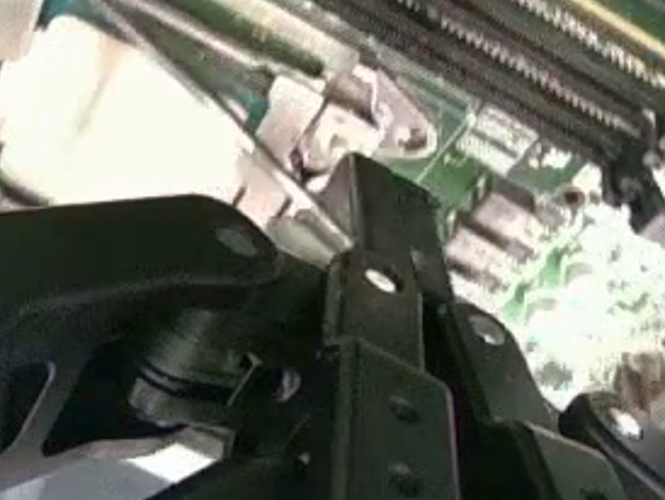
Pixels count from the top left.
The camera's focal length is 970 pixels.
[request] Which one is closer up, the surface at (447, 98) or the surface at (340, 472)?
[reply] surface at (340, 472)
[request] camera to the surface at (195, 338) distance pls
Use m. Number only.
[reply] 0.112
[request] Measure the surface at (649, 178) to the surface at (195, 338), straight line. Use m. Number only.
[reply] 0.091
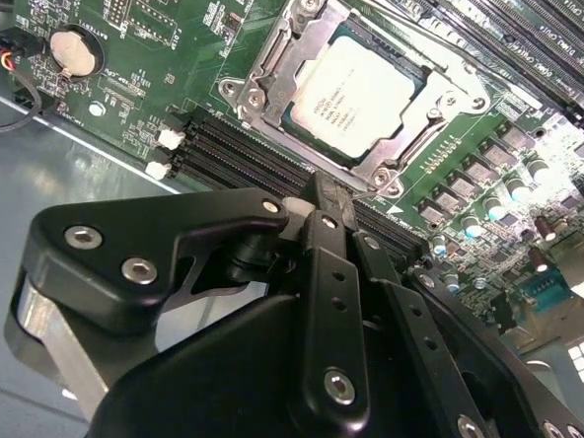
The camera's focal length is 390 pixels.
[request] Which one is closer up, the surface at (121, 118) or the surface at (349, 42)?
[reply] surface at (349, 42)
[request] camera to the surface at (332, 402) distance pls
Use m. Number only.
[reply] 0.062
[request] Measure the surface at (553, 247) to the surface at (9, 126), straight line. Use m. Number only.
[reply] 0.275
